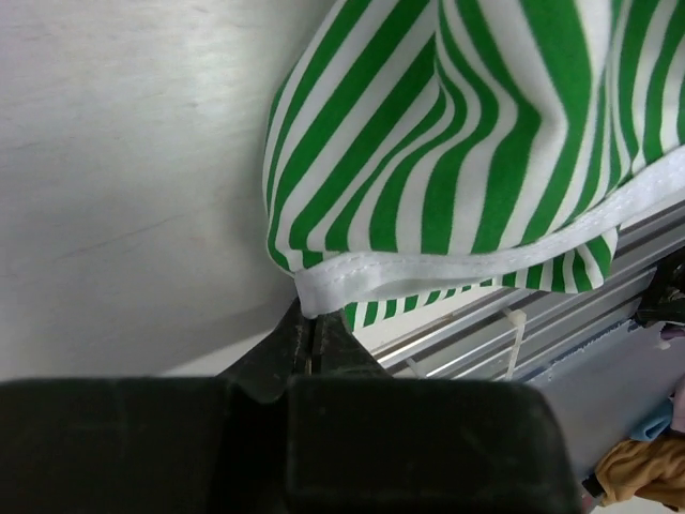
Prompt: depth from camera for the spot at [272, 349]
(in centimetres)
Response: It's 9.6 cm away.

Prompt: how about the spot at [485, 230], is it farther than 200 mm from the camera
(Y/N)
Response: N

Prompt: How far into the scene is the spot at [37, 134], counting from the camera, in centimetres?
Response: It's about 8.8 cm away.

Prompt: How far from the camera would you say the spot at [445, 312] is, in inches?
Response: About 7.8 in.

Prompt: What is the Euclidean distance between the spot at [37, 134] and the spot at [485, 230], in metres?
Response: Around 0.097 m.

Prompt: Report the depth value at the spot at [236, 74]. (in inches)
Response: Somewhere near 3.9 in.

